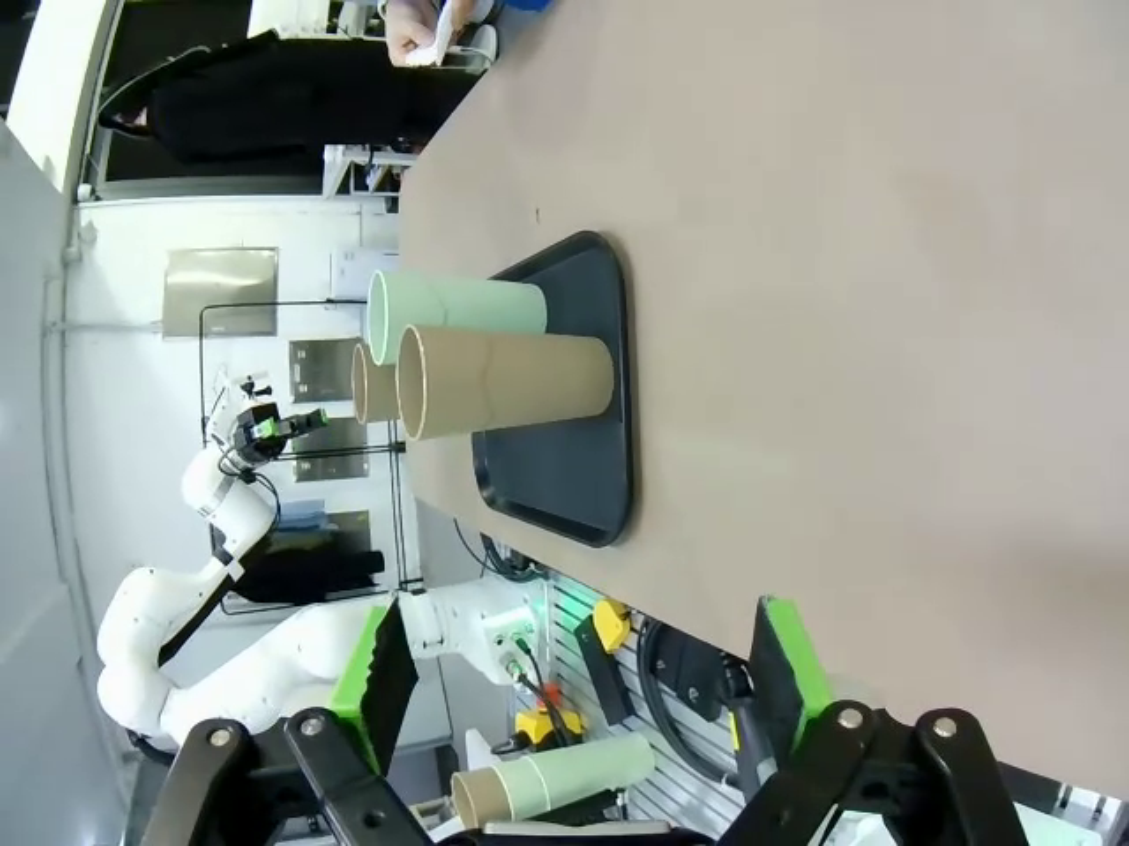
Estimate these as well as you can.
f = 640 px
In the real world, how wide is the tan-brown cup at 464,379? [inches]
I'd estimate 2.7 in.
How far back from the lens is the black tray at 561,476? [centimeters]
It's 59.5 cm away.
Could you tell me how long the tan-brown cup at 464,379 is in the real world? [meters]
Probably 0.171 m.
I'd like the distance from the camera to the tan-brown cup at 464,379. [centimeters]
Maybe 43.6 cm.
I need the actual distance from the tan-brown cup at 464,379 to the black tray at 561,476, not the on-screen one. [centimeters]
Estimated: 18.7 cm.
